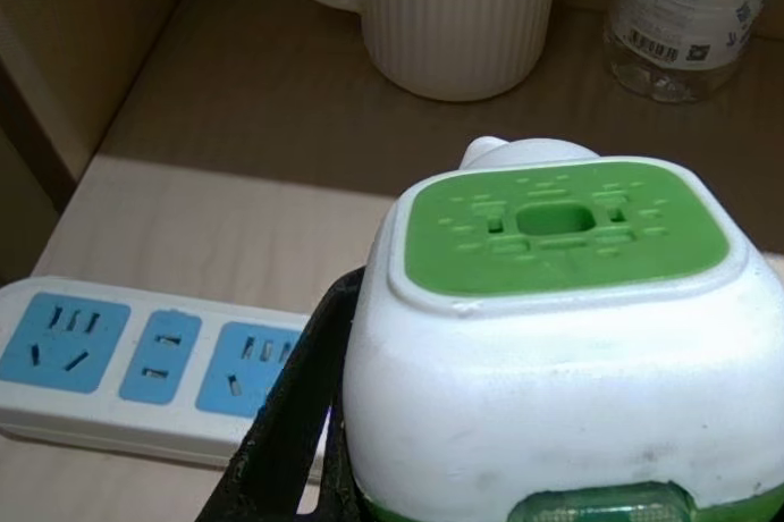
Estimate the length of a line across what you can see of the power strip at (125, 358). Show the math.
Real span ≈ 6.2 cm
Edges: (112, 451), (136, 290)
Span in the image = √((136 - 112)² + (451 - 290)²) = 163 px
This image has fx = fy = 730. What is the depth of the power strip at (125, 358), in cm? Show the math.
Depth = focal length · real span / span in the image = 730 · 6.2 / 163 = 27.8 cm
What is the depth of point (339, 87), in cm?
37.7
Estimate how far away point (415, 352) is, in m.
0.068
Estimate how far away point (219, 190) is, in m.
0.342
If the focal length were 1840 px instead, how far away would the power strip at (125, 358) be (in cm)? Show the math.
Depth = focal length · real span / span in the image = 1840 · 6.2 / 163 = 70.0 cm
